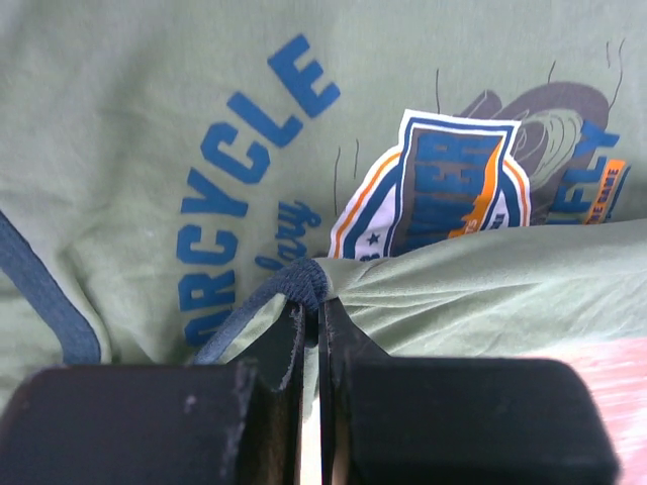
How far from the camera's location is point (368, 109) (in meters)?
0.171

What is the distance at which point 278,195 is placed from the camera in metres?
0.180

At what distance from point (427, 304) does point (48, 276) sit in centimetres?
17.8

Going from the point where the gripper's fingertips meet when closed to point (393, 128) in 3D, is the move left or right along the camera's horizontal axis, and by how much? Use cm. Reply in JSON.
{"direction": "right", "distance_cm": 3.5}

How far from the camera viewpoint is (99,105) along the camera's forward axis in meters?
0.145

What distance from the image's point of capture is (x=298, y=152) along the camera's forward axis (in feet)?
0.567

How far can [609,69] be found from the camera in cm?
19.2

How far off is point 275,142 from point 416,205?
0.079m

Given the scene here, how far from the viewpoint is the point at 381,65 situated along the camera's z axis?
16.3cm

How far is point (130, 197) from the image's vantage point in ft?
0.538

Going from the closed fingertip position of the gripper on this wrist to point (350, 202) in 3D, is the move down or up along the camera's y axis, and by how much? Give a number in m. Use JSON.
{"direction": "up", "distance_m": 0.039}

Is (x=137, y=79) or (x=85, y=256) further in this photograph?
(x=85, y=256)

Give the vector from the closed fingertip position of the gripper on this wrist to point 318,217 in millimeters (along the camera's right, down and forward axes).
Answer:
(1, -31, 42)

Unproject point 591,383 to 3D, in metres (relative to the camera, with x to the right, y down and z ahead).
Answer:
(0.229, 0.119, 0.336)

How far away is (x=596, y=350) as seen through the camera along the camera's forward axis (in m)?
0.310

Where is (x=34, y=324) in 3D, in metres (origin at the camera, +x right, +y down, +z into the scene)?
(-0.133, 0.037, 0.180)

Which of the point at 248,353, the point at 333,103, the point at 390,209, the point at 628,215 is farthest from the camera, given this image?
the point at 628,215

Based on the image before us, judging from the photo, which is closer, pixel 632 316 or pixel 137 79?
pixel 137 79

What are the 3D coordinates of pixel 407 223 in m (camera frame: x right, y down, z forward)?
(0.043, -0.011, 0.206)

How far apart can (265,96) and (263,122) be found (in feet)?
0.034

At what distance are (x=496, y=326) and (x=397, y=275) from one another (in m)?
0.110

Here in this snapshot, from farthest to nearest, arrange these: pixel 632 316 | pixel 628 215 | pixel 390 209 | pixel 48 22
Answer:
pixel 632 316 > pixel 628 215 > pixel 390 209 > pixel 48 22

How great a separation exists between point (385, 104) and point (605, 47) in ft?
0.365

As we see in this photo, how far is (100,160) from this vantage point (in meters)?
0.154

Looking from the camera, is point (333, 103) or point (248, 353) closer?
point (248, 353)

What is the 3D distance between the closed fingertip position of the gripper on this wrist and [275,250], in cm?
5.1

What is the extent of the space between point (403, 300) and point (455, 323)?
4.7 cm
